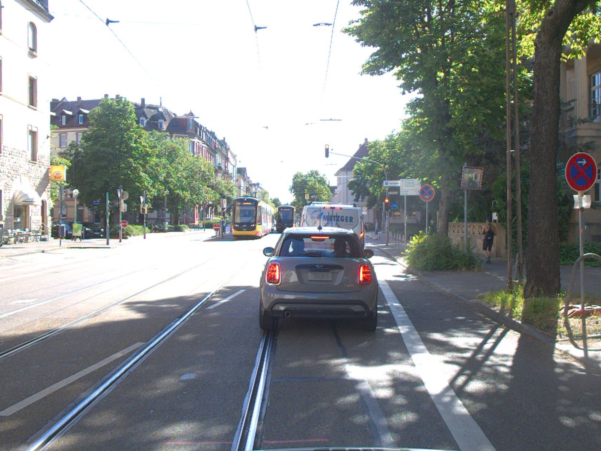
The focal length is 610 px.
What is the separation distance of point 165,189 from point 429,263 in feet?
182

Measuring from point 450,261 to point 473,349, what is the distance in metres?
12.4

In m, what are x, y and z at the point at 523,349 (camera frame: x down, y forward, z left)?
(1.56, 7.85, -2.92)

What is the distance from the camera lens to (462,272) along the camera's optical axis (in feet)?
62.1

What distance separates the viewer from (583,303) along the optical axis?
9724mm

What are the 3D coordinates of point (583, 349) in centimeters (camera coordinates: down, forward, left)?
(155, 781, -372)

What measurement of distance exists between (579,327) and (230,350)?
5201 millimetres

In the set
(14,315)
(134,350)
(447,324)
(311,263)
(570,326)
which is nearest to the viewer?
(134,350)

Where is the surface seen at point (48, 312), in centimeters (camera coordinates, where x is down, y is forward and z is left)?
(140, 1049, 425)

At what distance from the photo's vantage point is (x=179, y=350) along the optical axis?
7322 mm

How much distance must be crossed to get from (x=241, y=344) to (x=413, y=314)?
3.78 m

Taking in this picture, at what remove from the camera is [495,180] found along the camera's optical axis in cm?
2616

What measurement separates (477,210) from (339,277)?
2488cm

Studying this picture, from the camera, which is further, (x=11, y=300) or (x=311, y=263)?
(x=11, y=300)

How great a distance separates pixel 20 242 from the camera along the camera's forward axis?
38.9 meters

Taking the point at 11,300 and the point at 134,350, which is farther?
the point at 11,300

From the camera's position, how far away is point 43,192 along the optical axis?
4304 centimetres

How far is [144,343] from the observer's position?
7.81m

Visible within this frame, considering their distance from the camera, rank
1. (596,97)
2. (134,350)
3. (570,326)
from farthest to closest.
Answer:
(596,97)
(570,326)
(134,350)

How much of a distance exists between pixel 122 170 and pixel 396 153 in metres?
27.8

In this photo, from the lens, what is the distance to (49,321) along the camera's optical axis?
31.5 ft

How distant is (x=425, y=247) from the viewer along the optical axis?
20.9 metres
